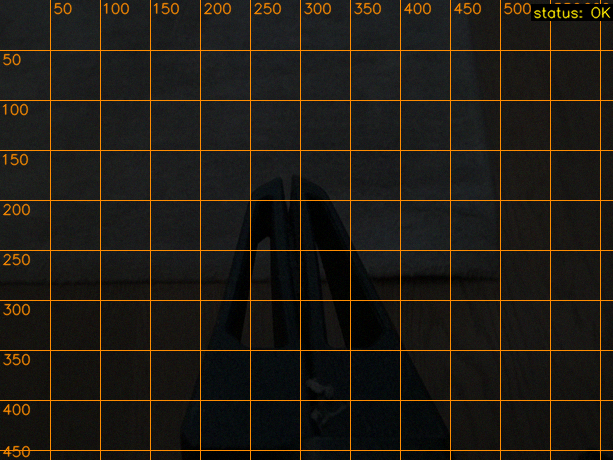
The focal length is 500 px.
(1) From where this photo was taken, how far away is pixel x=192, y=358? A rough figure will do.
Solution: 660mm.
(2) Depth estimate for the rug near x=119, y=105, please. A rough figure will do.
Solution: 763mm.
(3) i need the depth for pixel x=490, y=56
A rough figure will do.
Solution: 806mm.
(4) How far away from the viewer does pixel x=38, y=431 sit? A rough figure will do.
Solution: 628mm.
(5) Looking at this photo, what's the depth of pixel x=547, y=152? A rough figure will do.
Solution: 757mm.
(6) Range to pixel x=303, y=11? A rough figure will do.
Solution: 819mm.
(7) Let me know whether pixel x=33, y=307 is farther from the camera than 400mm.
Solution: Yes.
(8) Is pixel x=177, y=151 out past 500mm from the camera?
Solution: Yes.
